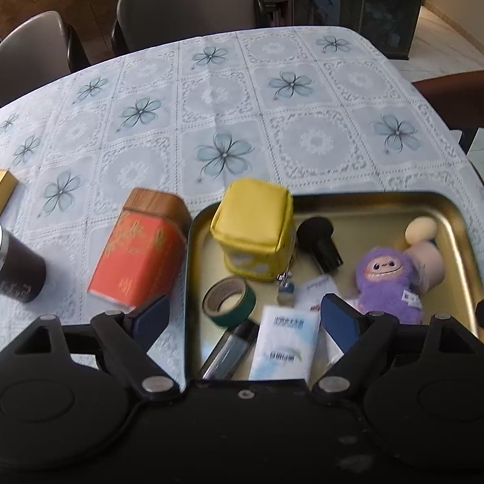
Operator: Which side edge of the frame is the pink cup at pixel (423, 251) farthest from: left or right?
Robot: Left
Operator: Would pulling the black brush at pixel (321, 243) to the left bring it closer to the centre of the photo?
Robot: Yes
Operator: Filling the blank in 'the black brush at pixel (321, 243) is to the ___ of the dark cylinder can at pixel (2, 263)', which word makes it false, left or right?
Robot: Left
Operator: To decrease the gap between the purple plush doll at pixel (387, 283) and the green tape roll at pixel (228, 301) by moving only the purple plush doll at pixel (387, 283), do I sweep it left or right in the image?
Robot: Left
